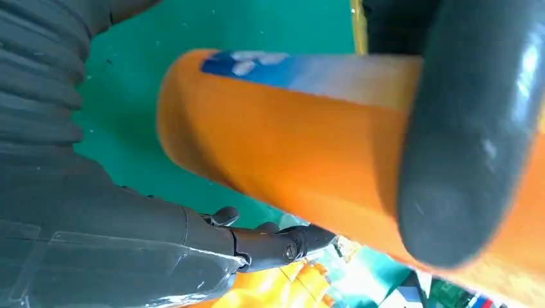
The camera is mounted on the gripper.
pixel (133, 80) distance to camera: 19 cm.
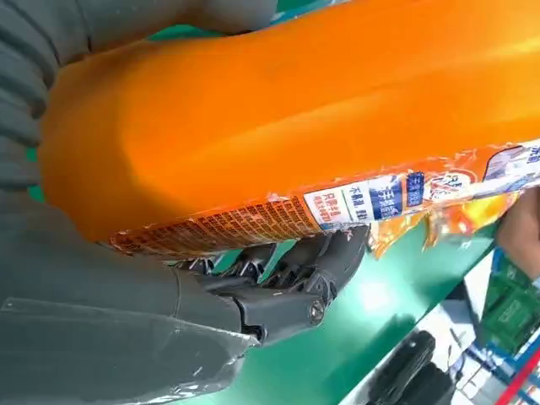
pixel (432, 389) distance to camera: 74 cm.
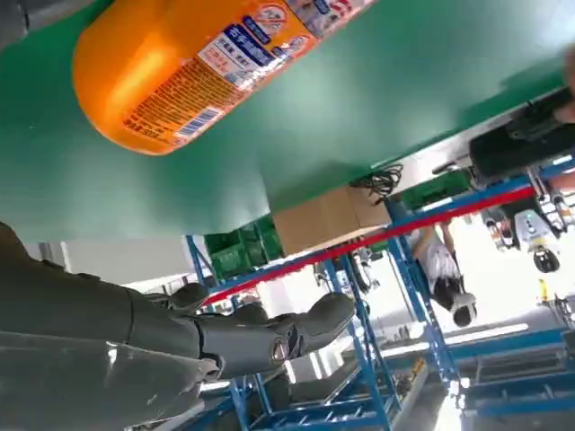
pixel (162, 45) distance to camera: 18 cm.
